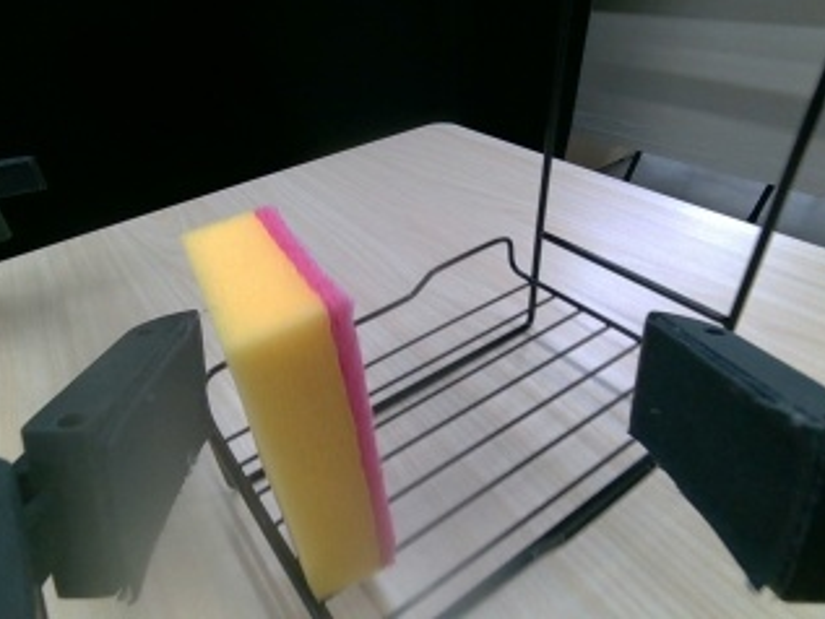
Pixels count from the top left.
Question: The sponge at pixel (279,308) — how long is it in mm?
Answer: 119 millimetres

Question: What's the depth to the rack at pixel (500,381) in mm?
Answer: 307 millimetres

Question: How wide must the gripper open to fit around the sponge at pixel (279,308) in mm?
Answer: 30 millimetres

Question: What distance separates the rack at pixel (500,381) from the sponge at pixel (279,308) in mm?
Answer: 202 millimetres

